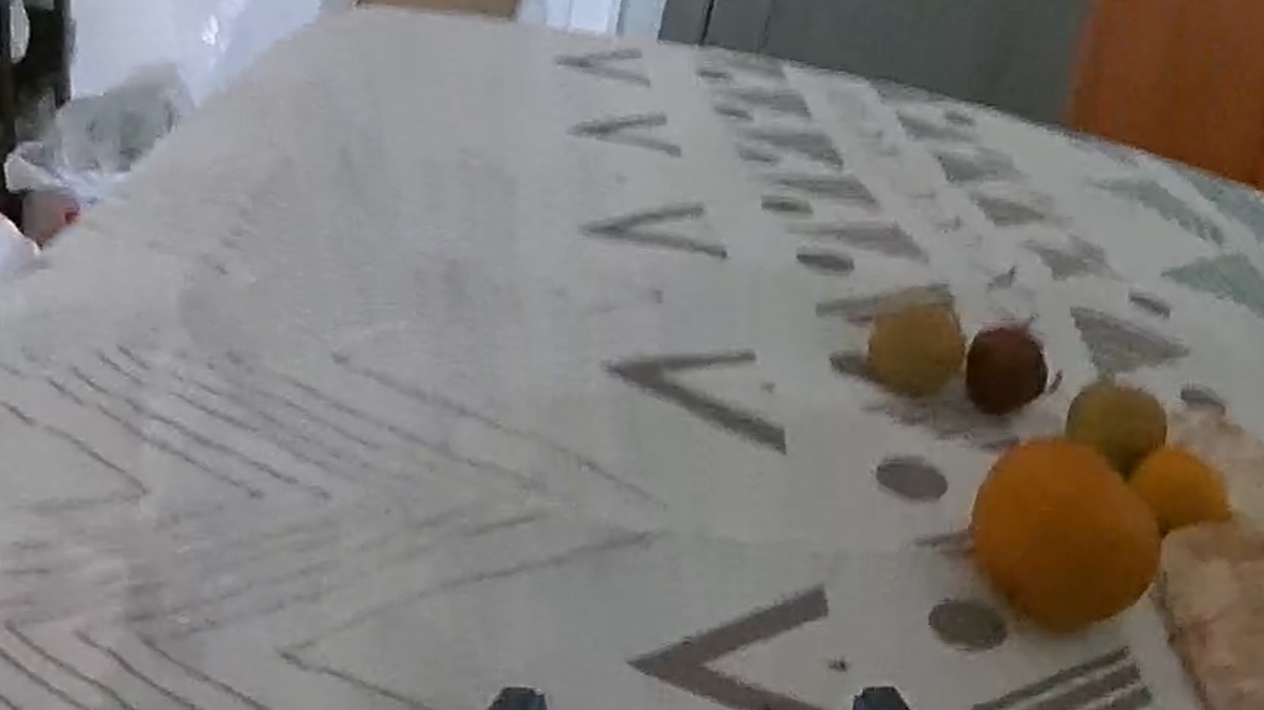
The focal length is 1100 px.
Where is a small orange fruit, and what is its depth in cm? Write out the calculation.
Pixel: (1069, 543)
Endpoints: (997, 591), (1123, 480)
Span in the image = sqrt((1123 - 997)^2 + (591 - 480)^2) = 168 px
Real span ≈ 3.7 cm
Depth = focal length * real span / span in the image = 1100 * 3.7 / 168 = 24.2 cm
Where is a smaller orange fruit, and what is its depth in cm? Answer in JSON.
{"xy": [1184, 491], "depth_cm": 26.7}
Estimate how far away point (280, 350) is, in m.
0.248
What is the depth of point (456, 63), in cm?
44.5
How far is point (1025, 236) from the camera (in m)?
0.408
